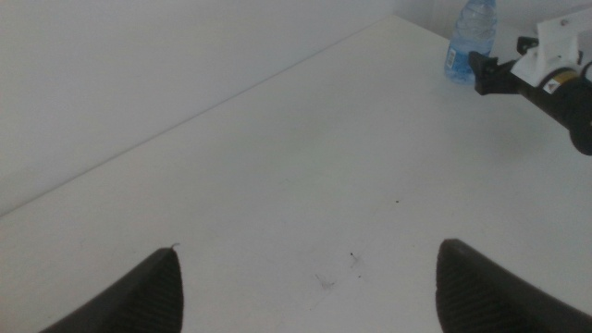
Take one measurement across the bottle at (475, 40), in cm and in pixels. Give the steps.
True size: about 6.0 cm
Edges: (452, 35), (491, 45)
Apparent size = sqrt((491 - 452)^2 + (45 - 35)^2) = 40 px
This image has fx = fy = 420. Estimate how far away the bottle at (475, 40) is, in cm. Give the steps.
Distance from the camera = focal length * true size / apparent size = 420 * 6.0 / 40 = 63.0 cm
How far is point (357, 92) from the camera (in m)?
0.704
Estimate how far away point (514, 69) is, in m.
0.545
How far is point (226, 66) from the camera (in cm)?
67.3
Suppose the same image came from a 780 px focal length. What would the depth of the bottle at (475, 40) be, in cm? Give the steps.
Distance from the camera = focal length * true size / apparent size = 780 * 6.0 / 40 = 117.0 cm
